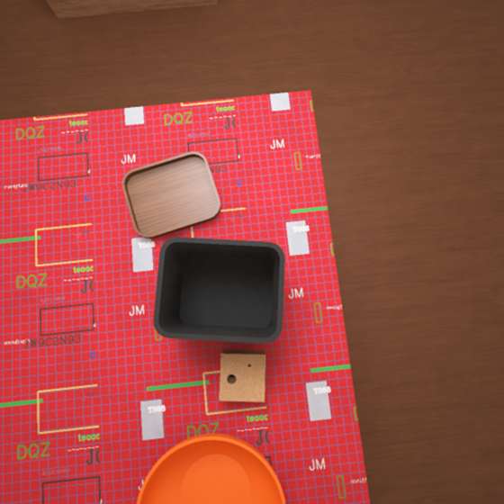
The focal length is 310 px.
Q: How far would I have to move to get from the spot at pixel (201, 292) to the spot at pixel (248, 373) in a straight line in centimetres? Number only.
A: 14.8
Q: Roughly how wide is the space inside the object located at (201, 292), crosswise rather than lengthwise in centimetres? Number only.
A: 11.7
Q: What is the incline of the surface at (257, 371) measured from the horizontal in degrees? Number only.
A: 0
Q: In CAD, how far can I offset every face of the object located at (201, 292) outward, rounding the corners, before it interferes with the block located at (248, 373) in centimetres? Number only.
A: 2.9
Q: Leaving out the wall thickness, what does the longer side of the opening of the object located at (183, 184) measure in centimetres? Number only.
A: 14.4
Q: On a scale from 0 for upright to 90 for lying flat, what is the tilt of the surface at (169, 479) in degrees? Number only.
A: 53
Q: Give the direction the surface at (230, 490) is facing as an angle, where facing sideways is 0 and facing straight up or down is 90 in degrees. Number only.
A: 90
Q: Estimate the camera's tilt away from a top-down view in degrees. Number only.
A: 8
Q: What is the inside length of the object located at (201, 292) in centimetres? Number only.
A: 15.1
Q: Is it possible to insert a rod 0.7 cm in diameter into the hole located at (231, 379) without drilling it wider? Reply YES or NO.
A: YES.
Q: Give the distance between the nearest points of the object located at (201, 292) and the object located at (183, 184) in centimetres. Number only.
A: 4.0
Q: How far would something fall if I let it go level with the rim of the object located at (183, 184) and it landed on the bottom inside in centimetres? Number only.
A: 1.3
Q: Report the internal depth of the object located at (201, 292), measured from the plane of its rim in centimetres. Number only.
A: 11.7
